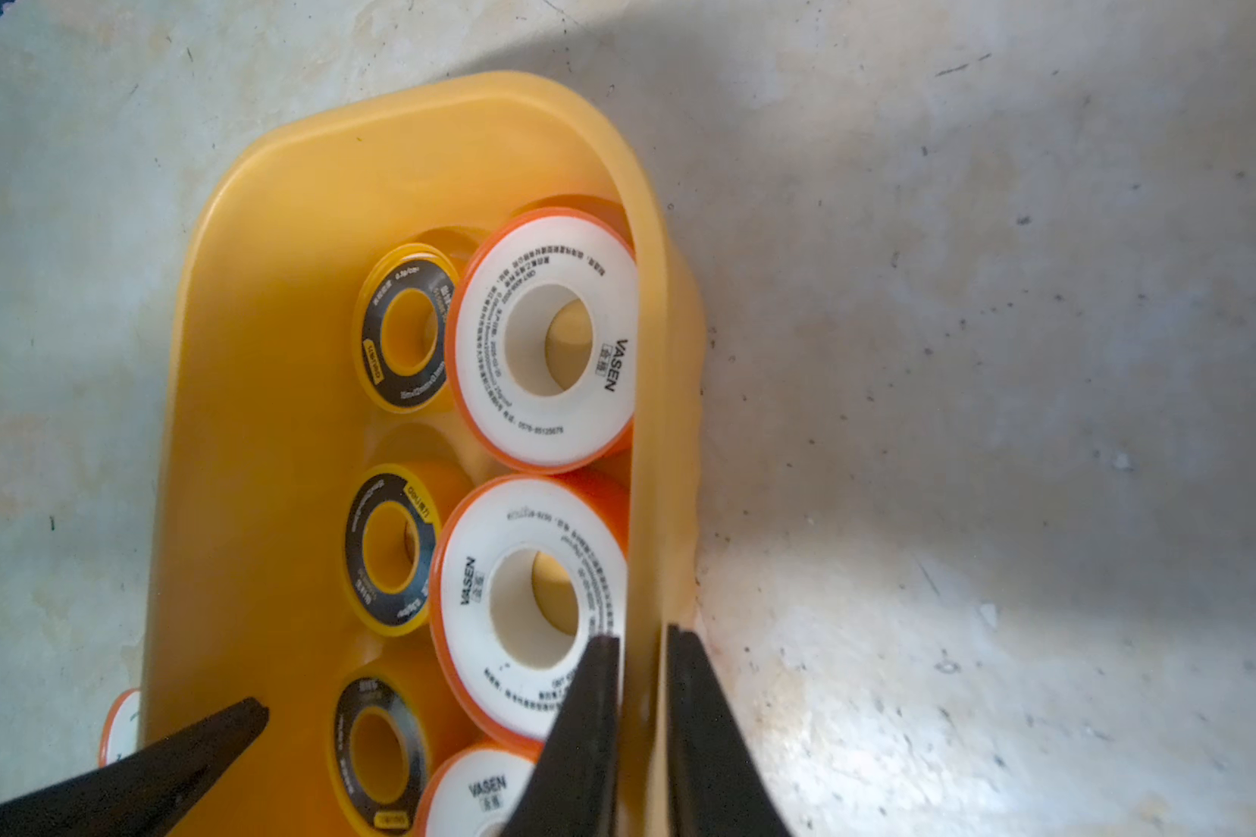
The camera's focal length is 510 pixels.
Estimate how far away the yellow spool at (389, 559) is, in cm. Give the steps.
Real span ≈ 5.6 cm
Endpoints: (367, 625), (423, 460)
Span in the image = √((423 − 367)² + (625 − 460)²) = 174 px
Depth = focal length × real span / span in the image = 510 × 5.6 / 174 = 16.4 cm
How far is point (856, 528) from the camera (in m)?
0.135
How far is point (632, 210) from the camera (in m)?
0.097
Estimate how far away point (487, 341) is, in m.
0.145
